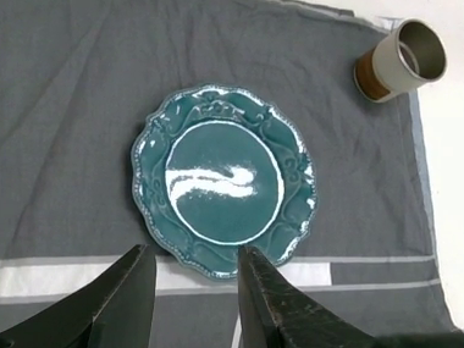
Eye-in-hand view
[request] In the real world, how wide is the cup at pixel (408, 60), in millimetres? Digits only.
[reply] 68
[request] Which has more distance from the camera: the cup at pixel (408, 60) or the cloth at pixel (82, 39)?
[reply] cup
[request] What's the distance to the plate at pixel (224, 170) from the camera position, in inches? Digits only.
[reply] 20
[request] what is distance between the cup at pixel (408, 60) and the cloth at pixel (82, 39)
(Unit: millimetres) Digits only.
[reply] 380
